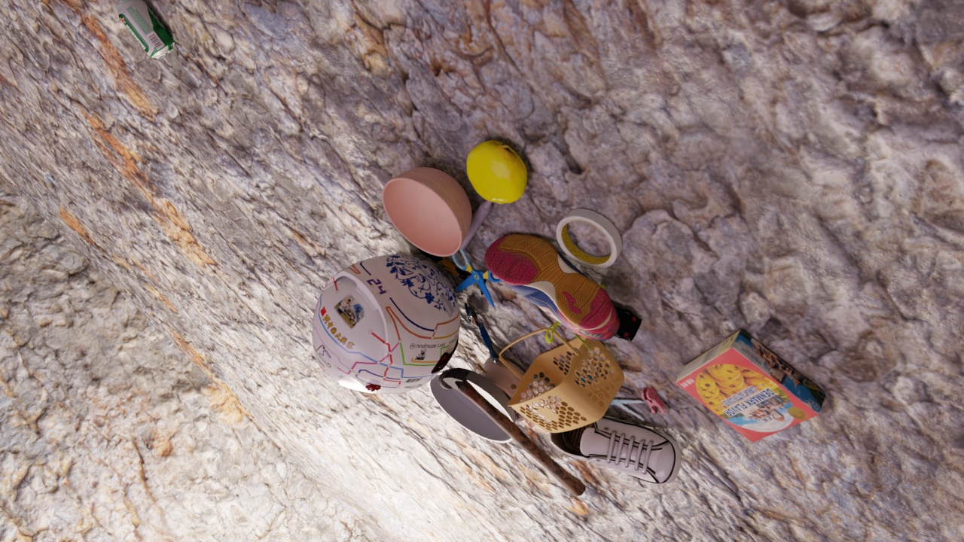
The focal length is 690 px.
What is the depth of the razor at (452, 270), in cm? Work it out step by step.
Edges: (417, 252), (481, 276)
Physical size parallel to the image plane ≈ 11.8 cm
Size in the image = √((481 - 417)² + (276 - 252)²) = 68 px
Distance = focal length · physical size / size in the image = 690 · 11.8 / 68 = 119.7 cm
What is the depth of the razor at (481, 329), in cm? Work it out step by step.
Edges: (464, 303), (497, 360)
Physical size parallel to the image plane ≈ 11.9 cm
Size in the image = √((497 - 464)² + (360 - 303)²) = 66 px
Distance = focal length · physical size / size in the image = 690 · 11.9 / 66 = 124.4 cm
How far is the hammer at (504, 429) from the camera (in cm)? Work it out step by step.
Edges: (440, 374), (585, 488)
Physical size parallel to the image plane ≈ 32.9 cm
Size in the image = √((585 - 440)² + (488 - 374)²) = 184 px
Distance = focal length · physical size / size in the image = 690 · 32.9 / 184 = 123.4 cm
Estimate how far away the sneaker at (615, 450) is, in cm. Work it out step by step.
Edges: (551, 433), (676, 475)
Physical size parallel to the image plane ≈ 22.9 cm
Size in the image = √((676 - 551)² + (475 - 433)²) = 132 px
Distance = focal length · physical size / size in the image = 690 · 22.9 / 132 = 119.7 cm
